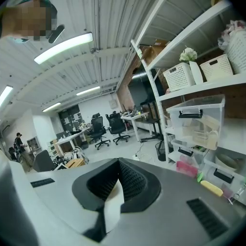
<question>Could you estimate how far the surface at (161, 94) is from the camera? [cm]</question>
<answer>93.2 cm</answer>
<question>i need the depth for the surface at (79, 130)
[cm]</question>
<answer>266.0 cm</answer>
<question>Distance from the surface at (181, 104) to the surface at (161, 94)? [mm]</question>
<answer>389 mm</answer>
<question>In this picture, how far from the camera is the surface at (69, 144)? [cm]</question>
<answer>232.5 cm</answer>
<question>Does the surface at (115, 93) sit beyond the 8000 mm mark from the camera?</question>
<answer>Nope</answer>
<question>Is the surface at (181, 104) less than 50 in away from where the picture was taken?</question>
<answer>Yep</answer>
